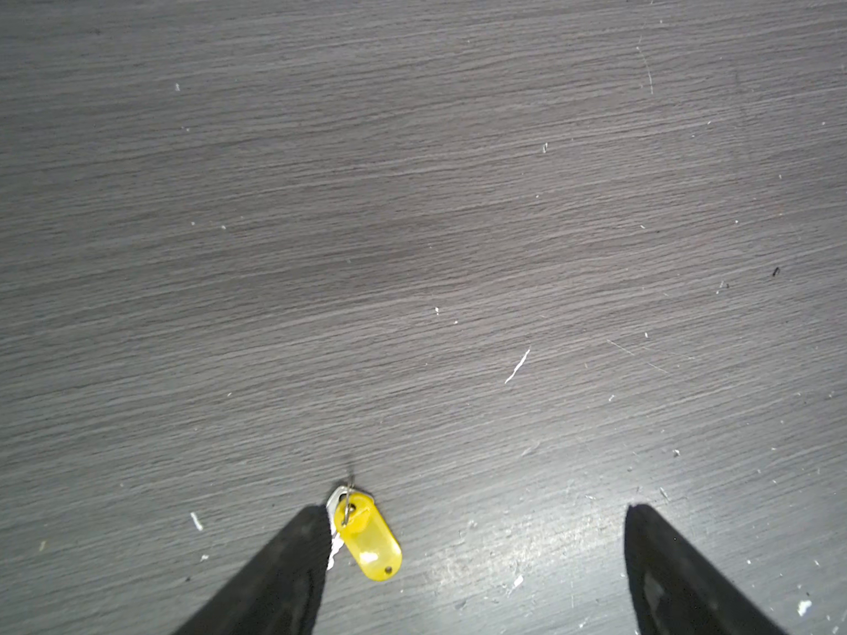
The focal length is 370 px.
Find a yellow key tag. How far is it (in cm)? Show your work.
Pixel: (365, 533)
Edges: (346, 499), (390, 577)
Span in pixels = √((390 − 346)² + (577 − 499)²) = 90 px
Actual span ≈ 4.8 cm
Distance from the camera = focal length × actual span ÷ span in pixels = 370 × 4.8 ÷ 90 = 19.7 cm
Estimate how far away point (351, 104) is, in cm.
21.0
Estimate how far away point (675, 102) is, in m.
0.238
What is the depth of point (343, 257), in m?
0.207
